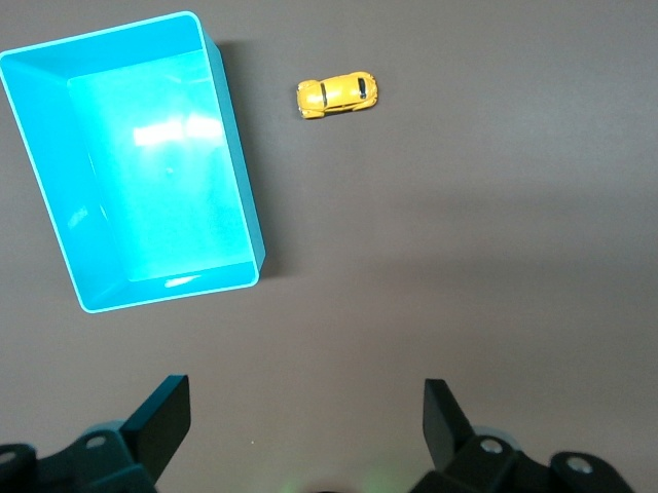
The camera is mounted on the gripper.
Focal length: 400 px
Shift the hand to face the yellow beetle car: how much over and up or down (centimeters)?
right 3.7 centimetres, then up 23.6 centimetres
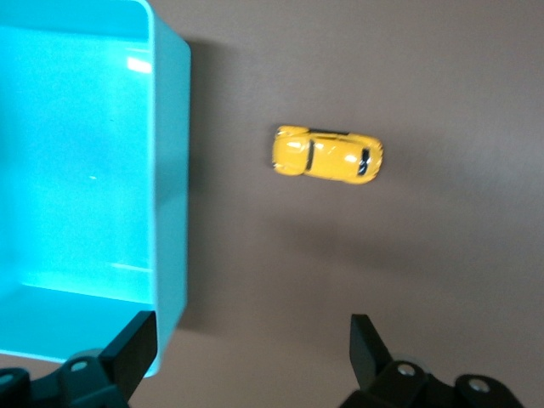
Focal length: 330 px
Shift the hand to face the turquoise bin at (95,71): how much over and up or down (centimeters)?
left 17.4 centimetres, then up 18.6 centimetres
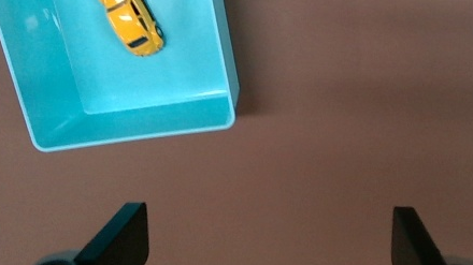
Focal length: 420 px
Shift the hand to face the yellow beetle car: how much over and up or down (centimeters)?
left 19.6 centimetres, then up 10.0 centimetres
